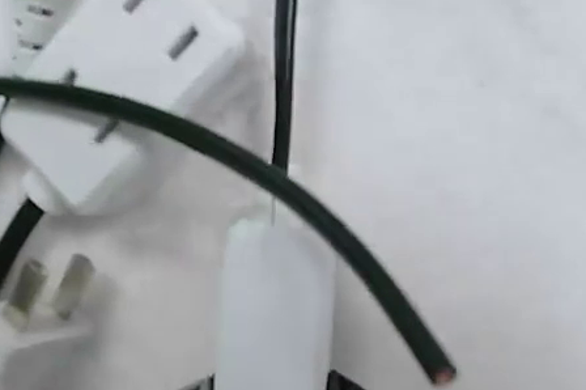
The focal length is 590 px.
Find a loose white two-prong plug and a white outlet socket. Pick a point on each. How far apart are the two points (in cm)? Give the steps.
Loose white two-prong plug: pixel (26, 326), depth ≈ 13.1 cm
White outlet socket: pixel (271, 342), depth ≈ 11.5 cm
Gap across the image ≈ 5.3 cm
Depth gap = 13.1 - 11.5 = 1.6 cm
Total distance = √(gap across the image² + depth gap²) = √(5.3² + 1.6²) = 5.5 cm
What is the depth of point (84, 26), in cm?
11.8
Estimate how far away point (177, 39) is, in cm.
11.5
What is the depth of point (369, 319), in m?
0.13
